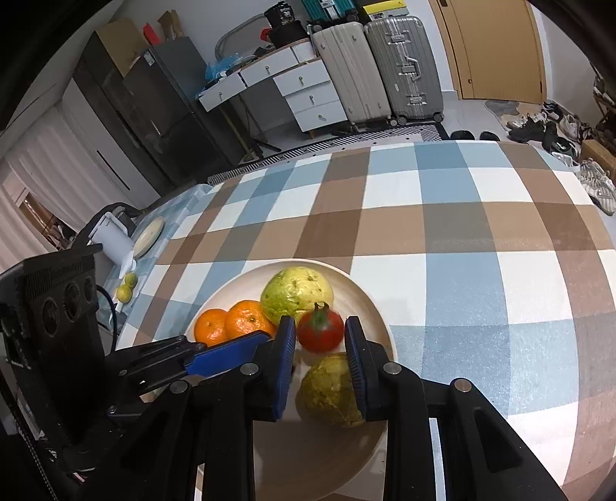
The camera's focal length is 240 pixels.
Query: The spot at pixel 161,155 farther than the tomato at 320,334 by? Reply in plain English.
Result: It's 178.8 cm farther away.
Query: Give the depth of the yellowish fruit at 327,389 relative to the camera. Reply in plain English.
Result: Looks like 11.1 cm.
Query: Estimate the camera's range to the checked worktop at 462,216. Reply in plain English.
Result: 19.6 cm.
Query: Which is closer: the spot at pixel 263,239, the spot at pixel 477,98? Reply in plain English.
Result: The spot at pixel 263,239 is closer to the camera.
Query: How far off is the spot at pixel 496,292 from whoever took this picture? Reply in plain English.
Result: Estimated at 14.5 cm.
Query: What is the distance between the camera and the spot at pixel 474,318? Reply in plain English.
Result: Approximately 14.3 cm.
